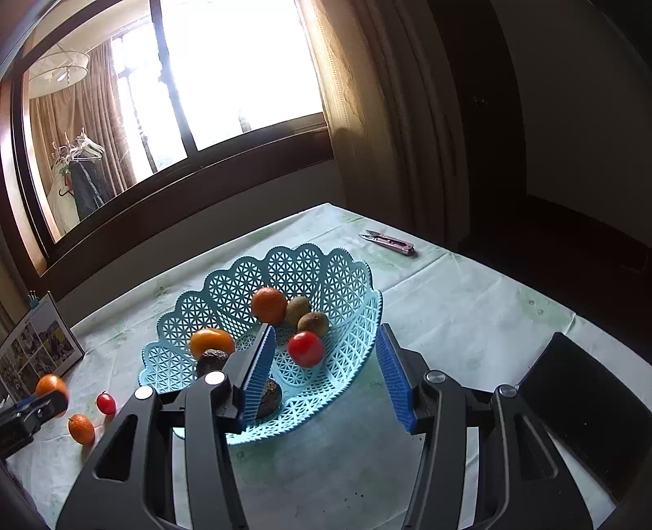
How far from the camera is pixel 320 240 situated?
0.401 m

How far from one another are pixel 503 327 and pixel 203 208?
758 mm

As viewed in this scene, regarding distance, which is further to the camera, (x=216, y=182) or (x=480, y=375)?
(x=216, y=182)

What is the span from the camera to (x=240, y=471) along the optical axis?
12.8cm

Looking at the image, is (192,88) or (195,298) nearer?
(195,298)

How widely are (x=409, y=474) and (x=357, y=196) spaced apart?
846mm

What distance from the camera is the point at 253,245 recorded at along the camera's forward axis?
0.455 m

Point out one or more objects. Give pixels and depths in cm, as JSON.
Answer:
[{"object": "dark fruit", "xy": [269, 398], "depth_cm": 15.9}, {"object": "yellow-orange fruit", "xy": [212, 343], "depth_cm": 20.6}, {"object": "red tomato", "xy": [306, 349], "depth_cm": 18.9}, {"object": "table", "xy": [469, 310], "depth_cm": 20.0}]

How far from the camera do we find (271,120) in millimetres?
777

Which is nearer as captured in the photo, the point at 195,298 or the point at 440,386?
the point at 440,386

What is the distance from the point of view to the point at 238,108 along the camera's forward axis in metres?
0.706

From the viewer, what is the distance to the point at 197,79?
1.941ft

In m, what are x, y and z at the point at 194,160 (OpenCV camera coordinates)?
(-0.424, -0.357, 0.698)

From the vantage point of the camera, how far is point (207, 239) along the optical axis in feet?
2.326

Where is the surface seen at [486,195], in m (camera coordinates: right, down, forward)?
(1.022, -0.454, 1.283)

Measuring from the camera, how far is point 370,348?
133 millimetres

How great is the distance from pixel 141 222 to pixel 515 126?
2.300 meters

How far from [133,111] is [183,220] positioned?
1.531 feet
